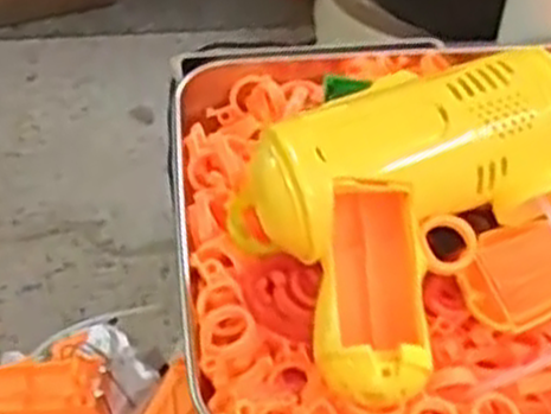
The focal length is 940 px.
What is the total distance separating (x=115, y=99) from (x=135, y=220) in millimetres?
290

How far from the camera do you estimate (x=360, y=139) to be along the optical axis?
1.196 feet

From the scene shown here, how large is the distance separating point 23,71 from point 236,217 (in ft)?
4.58

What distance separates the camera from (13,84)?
5.510 feet

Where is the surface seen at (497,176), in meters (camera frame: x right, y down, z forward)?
(0.088, -0.012, 0.377)

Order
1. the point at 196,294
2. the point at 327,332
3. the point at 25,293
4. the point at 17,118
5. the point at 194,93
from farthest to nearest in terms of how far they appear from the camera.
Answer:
the point at 17,118, the point at 25,293, the point at 194,93, the point at 196,294, the point at 327,332

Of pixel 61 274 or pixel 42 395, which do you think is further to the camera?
pixel 61 274

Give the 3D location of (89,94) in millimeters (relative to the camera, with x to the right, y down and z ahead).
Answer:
(-331, -200, 1670)

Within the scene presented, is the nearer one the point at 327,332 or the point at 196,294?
the point at 327,332

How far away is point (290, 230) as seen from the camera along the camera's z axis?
0.38 metres

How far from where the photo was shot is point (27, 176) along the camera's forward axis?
150.4 centimetres

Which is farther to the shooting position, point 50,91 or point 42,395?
point 50,91

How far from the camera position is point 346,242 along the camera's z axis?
0.38m

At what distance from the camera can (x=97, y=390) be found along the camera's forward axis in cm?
52.9

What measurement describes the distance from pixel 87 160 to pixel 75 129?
10.9 centimetres

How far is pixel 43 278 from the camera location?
1.40 meters

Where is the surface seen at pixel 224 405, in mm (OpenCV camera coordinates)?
(-19, 75, 355)

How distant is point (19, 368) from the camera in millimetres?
563

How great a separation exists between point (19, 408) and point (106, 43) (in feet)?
4.32

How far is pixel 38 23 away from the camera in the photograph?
5.901ft

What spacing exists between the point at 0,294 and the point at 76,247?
0.464ft

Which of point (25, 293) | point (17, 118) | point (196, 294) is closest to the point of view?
point (196, 294)

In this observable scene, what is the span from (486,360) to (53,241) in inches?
43.48
